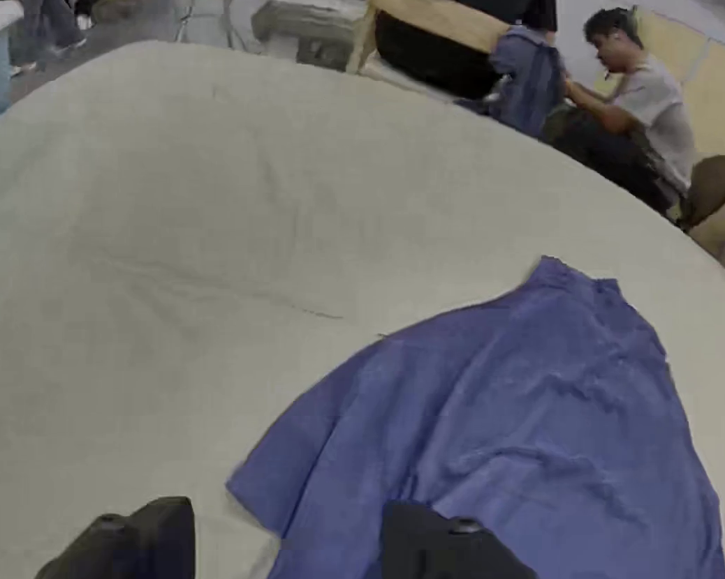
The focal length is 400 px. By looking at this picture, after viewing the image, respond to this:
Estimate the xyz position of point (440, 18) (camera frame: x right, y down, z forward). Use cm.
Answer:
(20.7, -63.9, 80.3)

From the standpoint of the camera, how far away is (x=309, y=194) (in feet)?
1.391

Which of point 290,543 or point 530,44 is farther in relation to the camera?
point 530,44

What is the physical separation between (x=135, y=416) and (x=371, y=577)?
17.9 centimetres

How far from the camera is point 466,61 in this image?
35.60 inches

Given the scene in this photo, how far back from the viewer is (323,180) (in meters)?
0.453

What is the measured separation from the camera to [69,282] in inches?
10.16

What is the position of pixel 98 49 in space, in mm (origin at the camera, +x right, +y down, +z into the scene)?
(-1715, -1746, 2026)

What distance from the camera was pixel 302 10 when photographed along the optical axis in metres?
1.507

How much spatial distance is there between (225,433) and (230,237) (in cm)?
18.5

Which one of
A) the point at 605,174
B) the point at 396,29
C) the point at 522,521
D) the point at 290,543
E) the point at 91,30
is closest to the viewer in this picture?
the point at 290,543

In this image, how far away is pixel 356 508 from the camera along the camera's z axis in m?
0.222

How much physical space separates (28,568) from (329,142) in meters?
0.554

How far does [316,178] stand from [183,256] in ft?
0.649

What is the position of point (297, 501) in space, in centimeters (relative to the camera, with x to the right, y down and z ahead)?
(-3.5, 12.7, 21.2)

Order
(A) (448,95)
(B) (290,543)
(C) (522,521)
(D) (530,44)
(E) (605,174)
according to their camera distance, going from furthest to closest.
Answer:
(E) (605,174), (A) (448,95), (D) (530,44), (C) (522,521), (B) (290,543)

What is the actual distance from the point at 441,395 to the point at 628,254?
0.568 metres

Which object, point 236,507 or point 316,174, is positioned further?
point 316,174

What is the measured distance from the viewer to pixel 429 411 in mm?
288

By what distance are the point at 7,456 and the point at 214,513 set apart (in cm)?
14.0

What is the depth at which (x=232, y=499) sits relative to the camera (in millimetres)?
203

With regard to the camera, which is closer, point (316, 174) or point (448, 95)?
point (316, 174)

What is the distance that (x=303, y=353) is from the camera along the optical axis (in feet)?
0.944
